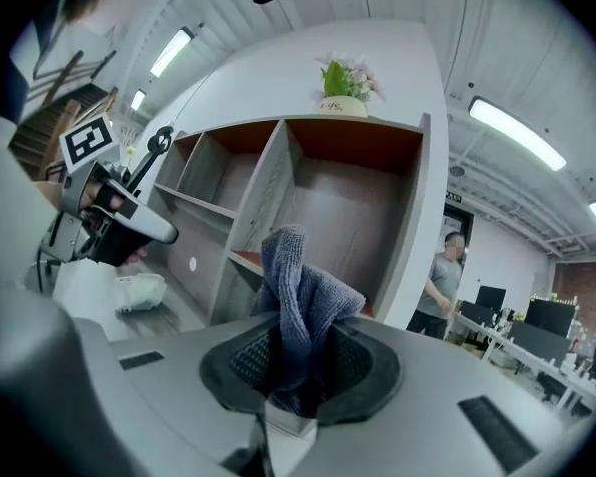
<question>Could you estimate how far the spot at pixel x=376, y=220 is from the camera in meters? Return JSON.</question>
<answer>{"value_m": 0.284}</answer>
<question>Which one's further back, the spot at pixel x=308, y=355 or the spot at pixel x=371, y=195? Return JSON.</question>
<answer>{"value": "spot at pixel x=371, y=195"}</answer>
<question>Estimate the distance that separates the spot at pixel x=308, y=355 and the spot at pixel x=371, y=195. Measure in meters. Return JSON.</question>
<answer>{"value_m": 0.309}</answer>
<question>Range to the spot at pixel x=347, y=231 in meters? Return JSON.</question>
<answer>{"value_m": 0.306}</answer>
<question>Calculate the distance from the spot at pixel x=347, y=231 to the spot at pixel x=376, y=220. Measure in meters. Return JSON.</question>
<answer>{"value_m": 0.064}</answer>
